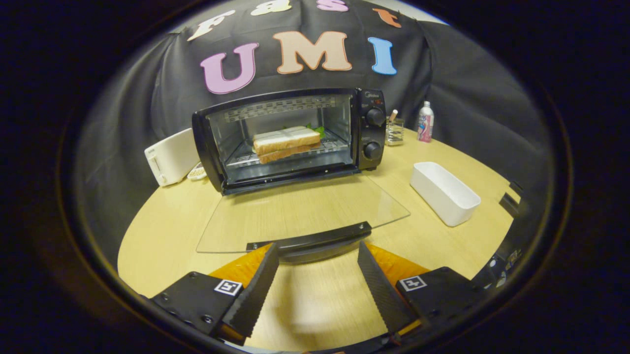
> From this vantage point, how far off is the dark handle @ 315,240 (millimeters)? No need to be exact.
~156 millimetres
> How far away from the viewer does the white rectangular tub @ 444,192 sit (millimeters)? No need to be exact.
~182 millimetres
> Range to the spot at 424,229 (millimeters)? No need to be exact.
~186 millimetres
